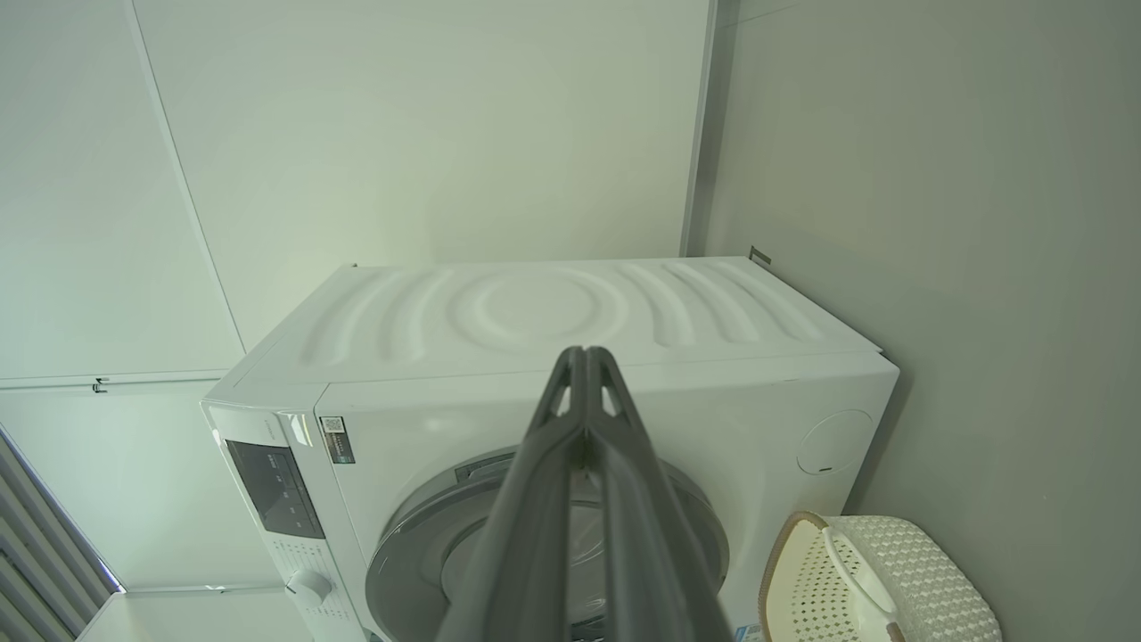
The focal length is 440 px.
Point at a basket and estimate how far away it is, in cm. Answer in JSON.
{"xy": [861, 585], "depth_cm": 47.7}
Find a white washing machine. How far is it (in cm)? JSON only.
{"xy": [370, 411], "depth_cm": 45.6}
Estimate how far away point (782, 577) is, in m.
0.681
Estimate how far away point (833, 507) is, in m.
0.669
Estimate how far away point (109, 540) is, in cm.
121.3
